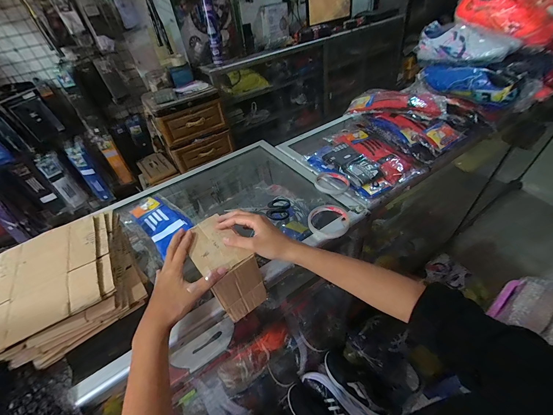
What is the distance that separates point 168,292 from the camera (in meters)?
0.350

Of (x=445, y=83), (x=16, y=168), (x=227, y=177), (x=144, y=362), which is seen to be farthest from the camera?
(x=227, y=177)

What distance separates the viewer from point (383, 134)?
0.709m

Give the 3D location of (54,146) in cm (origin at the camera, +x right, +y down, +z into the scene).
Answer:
(-134.3, -37.0, 151.3)

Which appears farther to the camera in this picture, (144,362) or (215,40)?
(215,40)

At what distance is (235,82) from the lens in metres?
1.834

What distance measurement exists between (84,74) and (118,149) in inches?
18.05

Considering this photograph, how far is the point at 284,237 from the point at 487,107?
0.779m

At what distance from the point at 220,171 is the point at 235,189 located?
200 mm

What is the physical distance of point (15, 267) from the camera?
424 mm

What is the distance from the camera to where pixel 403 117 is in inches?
25.99

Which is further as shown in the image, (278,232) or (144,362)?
(278,232)

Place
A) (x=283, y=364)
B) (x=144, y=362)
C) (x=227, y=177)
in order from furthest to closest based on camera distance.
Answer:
(x=227, y=177), (x=283, y=364), (x=144, y=362)

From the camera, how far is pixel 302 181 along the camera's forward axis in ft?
2.181

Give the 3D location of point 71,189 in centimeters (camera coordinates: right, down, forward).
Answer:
(-134.1, -11.9, 163.2)

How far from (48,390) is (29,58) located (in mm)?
1826

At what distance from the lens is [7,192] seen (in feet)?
5.011

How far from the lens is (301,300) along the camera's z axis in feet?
3.474

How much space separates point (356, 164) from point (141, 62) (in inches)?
66.26

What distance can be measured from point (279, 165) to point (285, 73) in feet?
5.225

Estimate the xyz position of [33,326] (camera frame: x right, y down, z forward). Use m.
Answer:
(-0.339, 0.166, 0.348)

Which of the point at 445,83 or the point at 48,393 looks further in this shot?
the point at 445,83

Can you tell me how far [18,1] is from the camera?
1244 millimetres
